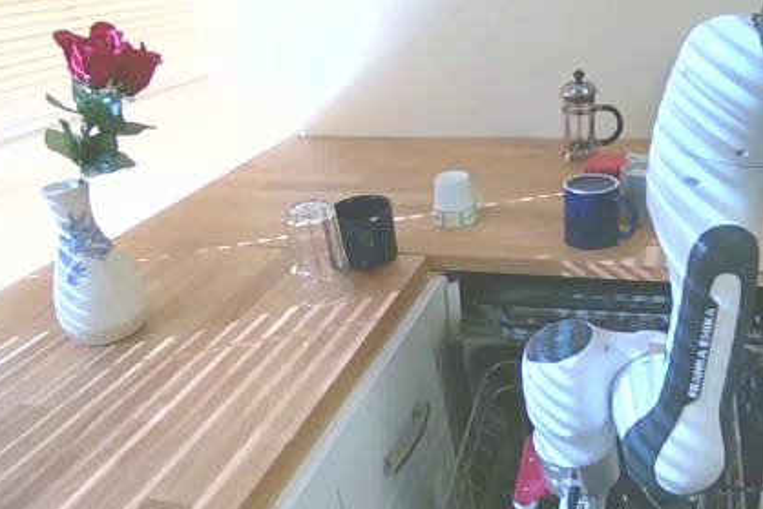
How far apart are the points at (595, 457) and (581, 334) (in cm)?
13.1
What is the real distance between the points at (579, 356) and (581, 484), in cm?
15.1
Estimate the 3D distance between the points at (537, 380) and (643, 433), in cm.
12.7
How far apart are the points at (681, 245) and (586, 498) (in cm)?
32.7
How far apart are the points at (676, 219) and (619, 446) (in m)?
0.20
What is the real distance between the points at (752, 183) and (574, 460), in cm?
33.5
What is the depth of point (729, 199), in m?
0.56
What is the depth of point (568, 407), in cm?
70.1
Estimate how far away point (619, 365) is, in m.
0.70
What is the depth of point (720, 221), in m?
0.57
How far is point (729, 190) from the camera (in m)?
0.56
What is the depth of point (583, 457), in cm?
72.9
